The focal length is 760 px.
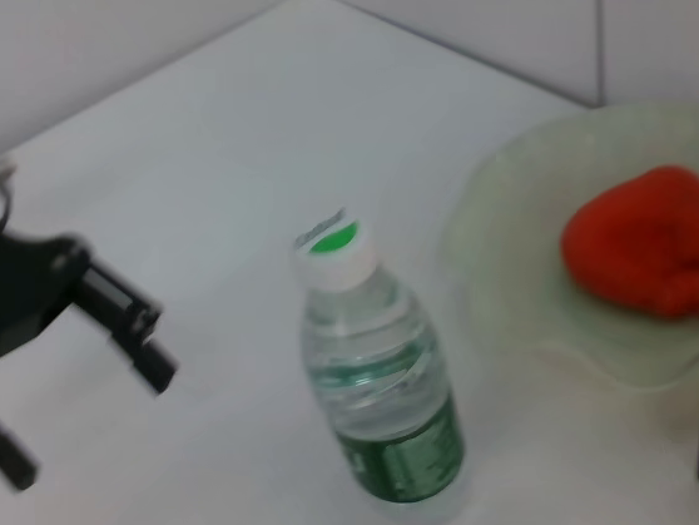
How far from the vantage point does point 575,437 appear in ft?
1.286

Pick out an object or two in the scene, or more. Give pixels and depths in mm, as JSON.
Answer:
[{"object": "bottle", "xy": [380, 387], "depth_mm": 306}]

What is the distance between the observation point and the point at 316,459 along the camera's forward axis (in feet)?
1.379

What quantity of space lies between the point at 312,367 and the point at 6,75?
57.0 cm

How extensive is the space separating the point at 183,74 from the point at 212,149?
0.152 m

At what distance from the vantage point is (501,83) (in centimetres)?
63.8

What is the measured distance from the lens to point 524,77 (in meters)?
0.635

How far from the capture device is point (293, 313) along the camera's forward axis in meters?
0.505

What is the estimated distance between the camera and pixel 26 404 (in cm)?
50.5

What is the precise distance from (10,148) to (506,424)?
60.1cm

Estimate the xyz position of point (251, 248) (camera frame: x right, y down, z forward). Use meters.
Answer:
(-0.073, -0.010, 0.565)

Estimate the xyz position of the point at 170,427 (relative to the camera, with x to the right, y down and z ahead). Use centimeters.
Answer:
(-10.9, 10.1, 46.1)

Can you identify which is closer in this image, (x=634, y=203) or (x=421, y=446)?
(x=421, y=446)

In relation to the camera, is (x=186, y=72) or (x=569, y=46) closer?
(x=569, y=46)

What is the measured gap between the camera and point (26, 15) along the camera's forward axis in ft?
2.354

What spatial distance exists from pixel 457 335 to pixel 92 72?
20.25 inches

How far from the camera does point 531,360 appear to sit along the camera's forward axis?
433 millimetres

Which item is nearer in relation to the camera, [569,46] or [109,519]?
[109,519]
